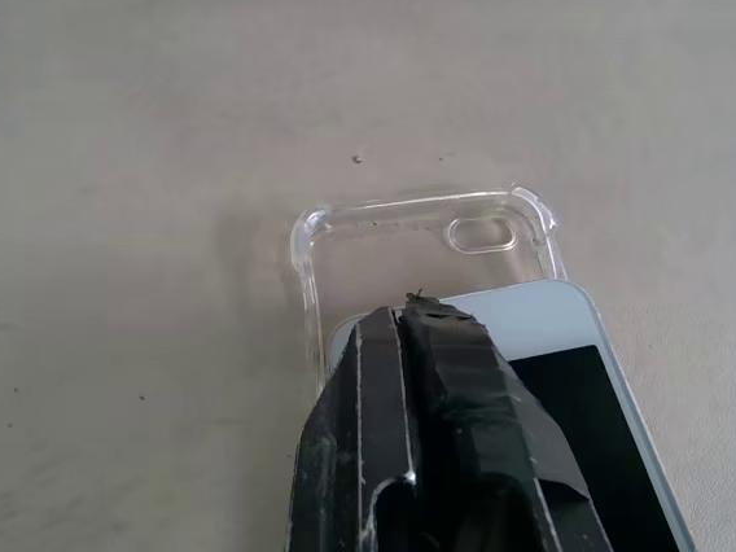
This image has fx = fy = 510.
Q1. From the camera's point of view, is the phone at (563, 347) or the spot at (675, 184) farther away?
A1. The spot at (675, 184).

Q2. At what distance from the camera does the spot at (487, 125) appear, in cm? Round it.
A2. Approx. 13cm.

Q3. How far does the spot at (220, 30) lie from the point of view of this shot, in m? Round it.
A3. Approx. 0.13m.

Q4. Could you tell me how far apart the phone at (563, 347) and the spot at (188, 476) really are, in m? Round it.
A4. Approx. 0.07m.

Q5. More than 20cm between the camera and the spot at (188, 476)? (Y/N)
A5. N.

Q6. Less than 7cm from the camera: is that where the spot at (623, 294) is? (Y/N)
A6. N.

